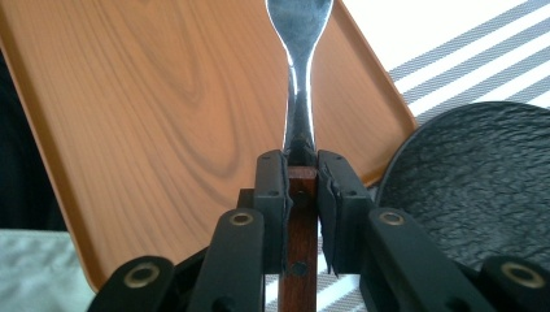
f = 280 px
Judging by depth only, is the point at 197,187 nearer to the viewer than the handle near 298,220? Yes or no?
No

From the point at 219,74, how far is the handle near 298,220?
0.179m

If I'm looking through this camera, how far away is the point at 414,194?
0.208m

distance camera the point at 46,85
0.231m

What's the spatial distance between the point at 197,187 and the point at 46,85?
0.154m

Distance from the point at 25,195 to the point at 414,194?
0.306m

